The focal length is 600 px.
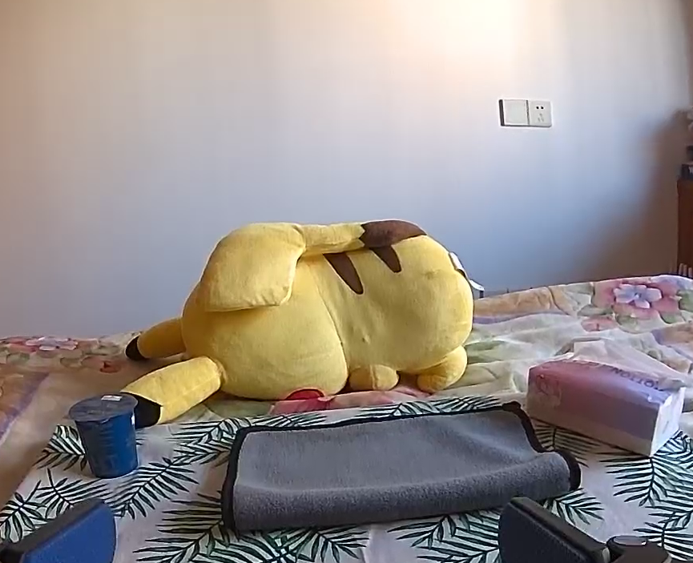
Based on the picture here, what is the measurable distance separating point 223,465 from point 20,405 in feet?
1.093

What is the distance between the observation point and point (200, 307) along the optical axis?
2.300ft

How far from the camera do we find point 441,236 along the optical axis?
1749 mm

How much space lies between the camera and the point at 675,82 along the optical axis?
5.593 feet

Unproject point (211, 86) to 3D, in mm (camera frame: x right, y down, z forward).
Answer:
(-373, -561, 1605)

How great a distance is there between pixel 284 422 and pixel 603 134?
5.079 feet

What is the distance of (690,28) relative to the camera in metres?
1.671

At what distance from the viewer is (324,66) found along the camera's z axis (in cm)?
162.6

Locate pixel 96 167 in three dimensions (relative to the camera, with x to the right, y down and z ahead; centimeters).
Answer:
(-71.7, -34.9, 161.2)

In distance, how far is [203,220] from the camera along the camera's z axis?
5.501ft

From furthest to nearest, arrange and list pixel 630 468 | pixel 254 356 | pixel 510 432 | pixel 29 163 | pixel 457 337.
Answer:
pixel 29 163 > pixel 457 337 > pixel 254 356 > pixel 510 432 > pixel 630 468

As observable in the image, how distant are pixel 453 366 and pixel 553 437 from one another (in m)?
0.228

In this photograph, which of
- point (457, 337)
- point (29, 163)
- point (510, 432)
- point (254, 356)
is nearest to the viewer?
point (510, 432)

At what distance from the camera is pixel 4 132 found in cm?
155.5

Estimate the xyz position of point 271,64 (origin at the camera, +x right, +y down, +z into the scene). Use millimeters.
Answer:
(-202, -622, 1611)

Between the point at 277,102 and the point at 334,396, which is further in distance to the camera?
the point at 277,102

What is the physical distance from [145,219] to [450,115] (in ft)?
3.049

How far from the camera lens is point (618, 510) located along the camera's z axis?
1.349 ft

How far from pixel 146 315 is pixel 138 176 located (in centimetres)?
41.7

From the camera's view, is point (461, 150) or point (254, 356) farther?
point (461, 150)

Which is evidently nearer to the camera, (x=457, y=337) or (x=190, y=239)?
(x=457, y=337)

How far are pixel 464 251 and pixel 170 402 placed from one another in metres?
1.279

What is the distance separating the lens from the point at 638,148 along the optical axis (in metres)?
1.740
